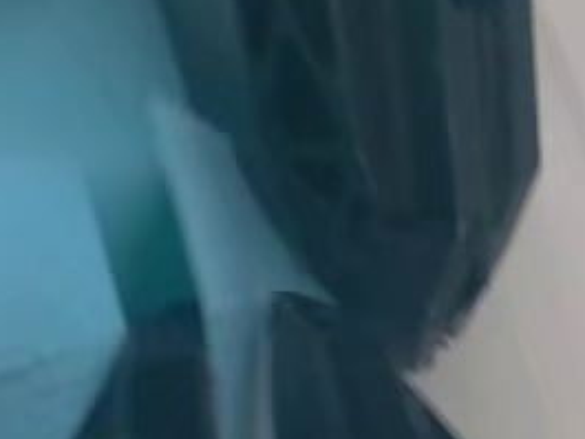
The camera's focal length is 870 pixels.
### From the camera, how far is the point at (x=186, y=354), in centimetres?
7.8 centimetres

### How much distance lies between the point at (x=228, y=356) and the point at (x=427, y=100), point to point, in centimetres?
3.3 centimetres

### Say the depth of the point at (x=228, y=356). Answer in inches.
3.5 inches

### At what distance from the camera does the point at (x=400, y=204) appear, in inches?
3.8 inches

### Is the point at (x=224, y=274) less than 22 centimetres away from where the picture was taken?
yes

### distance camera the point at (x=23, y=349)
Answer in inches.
3.3 inches

